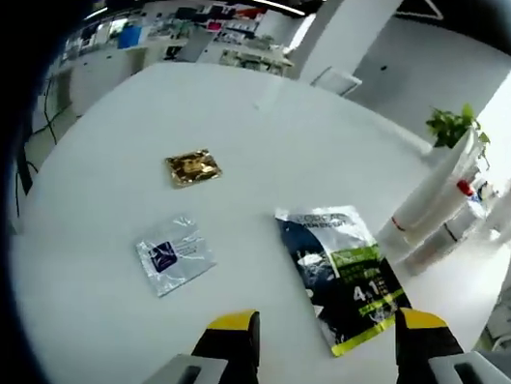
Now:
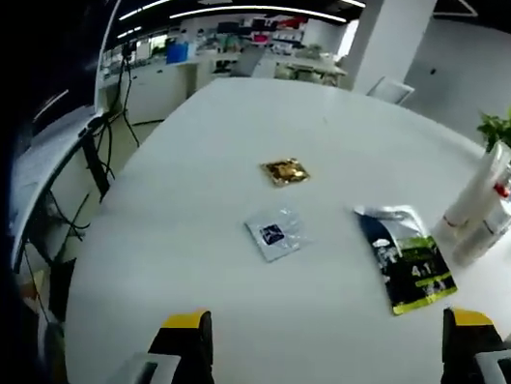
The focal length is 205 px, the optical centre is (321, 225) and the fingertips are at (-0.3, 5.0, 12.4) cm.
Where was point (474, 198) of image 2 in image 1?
[432, 197]
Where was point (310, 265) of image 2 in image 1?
[211, 299]
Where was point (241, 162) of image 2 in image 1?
[146, 157]
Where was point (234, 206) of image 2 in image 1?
[125, 218]
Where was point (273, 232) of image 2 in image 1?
[165, 254]
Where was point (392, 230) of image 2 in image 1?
[325, 240]
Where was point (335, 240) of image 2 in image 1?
[246, 259]
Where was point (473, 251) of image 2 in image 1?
[431, 259]
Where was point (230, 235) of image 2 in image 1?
[113, 260]
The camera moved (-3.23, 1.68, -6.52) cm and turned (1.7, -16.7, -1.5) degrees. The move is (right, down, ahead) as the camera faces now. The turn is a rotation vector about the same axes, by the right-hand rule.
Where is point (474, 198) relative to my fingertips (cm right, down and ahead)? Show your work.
Match in image 1: (432, 197)
Lens distortion: too large to triangulate
Estimated depth ≈ 23.4 cm
Right of the camera ≈ 22.2 cm
Down from the camera ≈ -3.8 cm
Offset = (right, down, depth) - fingertips = (22.2, -3.8, 23.4) - (-0.3, 5.0, 12.4) = (22.5, -8.8, 11.0) cm
Between the fingers? no
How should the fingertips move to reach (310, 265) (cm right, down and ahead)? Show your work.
Match in image 1: (211, 299)
Lens distortion: too large to triangulate
Estimated depth ≈ 21.8 cm
Right of the camera = (x - centre x) × depth / focal length = (310 - 321) × 21.8 / 205 = -1.2 cm
Down from the camera = (y - centre y) × depth / focal length = (265 - 225) × 21.8 / 205 = 4.3 cm
Offset = (right, down, depth) - fingertips = (-1.2, 4.3, 21.8) - (-0.3, 5.0, 12.4) = (-0.9, -0.7, 9.4) cm
Between the fingers? no
